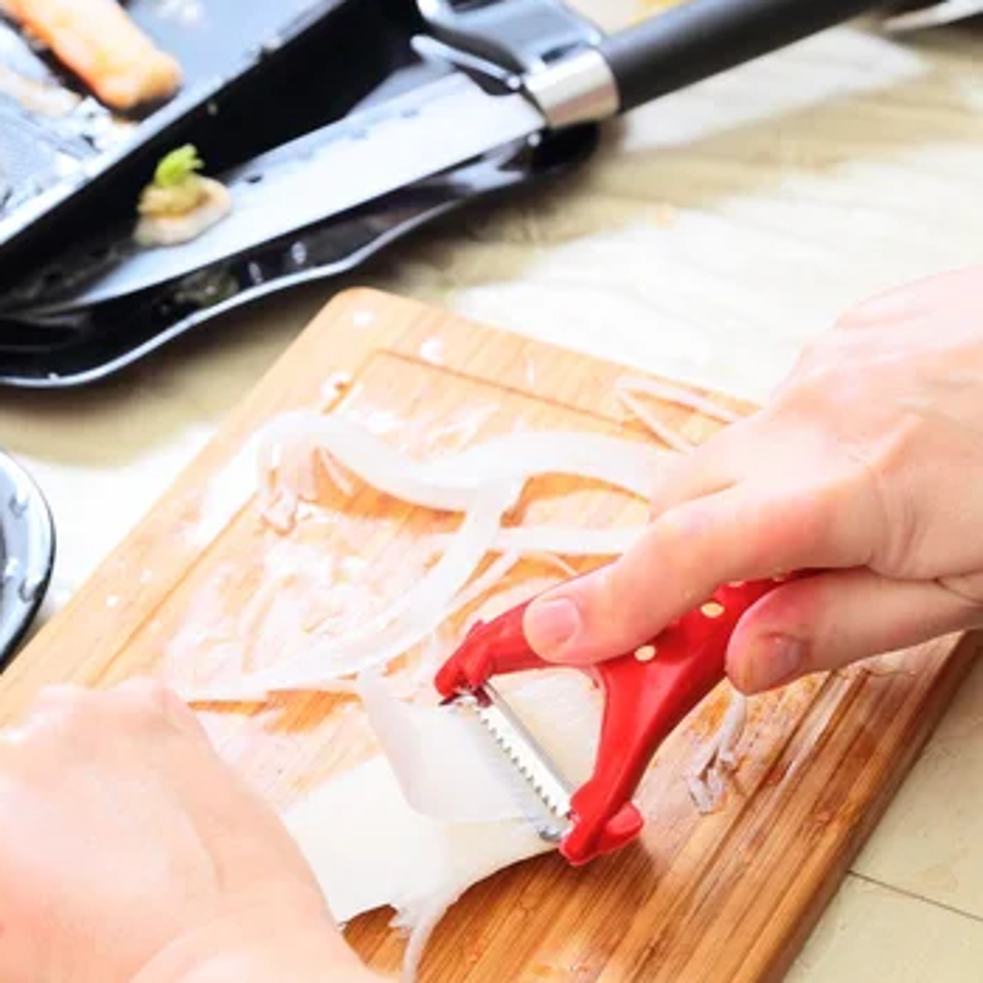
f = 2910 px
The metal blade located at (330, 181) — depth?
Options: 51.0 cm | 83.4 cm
83.4 cm
